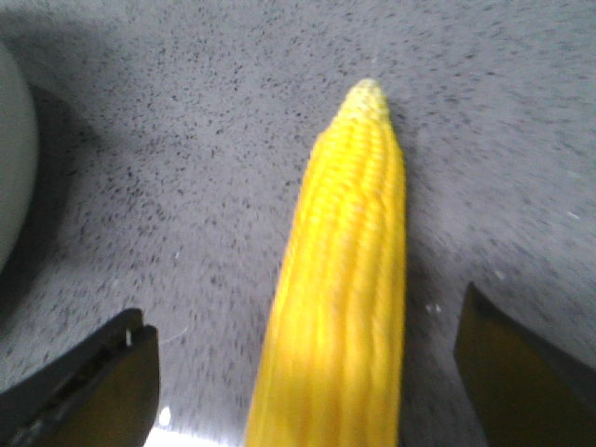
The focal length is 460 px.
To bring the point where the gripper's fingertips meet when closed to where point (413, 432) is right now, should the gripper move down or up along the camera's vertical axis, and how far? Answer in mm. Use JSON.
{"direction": "down", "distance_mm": 54}

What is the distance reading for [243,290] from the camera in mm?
214

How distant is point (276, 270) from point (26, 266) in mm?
131

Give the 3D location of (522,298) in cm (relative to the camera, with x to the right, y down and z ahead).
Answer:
(9.5, 3.6, 19.2)

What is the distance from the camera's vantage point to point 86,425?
8.4 centimetres

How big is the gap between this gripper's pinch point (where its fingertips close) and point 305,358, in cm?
3.9

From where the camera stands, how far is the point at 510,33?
24.5 cm

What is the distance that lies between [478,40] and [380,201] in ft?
0.425

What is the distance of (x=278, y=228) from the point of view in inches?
8.80

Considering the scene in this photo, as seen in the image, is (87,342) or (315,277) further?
(315,277)

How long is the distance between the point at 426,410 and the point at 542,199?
105mm

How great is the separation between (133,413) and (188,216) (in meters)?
0.139

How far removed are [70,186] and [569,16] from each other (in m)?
0.283

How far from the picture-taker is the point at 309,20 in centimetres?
27.3

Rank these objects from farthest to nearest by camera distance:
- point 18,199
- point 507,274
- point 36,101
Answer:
point 36,101
point 18,199
point 507,274

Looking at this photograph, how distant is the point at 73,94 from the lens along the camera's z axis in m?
0.280

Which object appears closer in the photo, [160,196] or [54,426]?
[54,426]

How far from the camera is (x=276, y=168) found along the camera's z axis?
0.777 ft

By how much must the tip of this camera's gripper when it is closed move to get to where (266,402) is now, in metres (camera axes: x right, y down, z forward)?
(-0.012, 0.030, 0.035)

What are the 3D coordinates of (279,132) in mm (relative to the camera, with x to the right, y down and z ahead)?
(-8, -43, 245)

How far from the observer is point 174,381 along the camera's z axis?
0.203m

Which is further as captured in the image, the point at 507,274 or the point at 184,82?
the point at 184,82

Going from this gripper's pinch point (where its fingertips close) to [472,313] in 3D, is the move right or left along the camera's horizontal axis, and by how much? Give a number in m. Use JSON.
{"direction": "right", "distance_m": 0.038}

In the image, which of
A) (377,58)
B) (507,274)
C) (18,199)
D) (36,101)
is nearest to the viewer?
(507,274)

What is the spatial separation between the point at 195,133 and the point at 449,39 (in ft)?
0.484

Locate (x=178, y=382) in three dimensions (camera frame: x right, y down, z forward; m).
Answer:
(-0.051, 0.075, 0.203)

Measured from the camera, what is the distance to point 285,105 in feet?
0.824
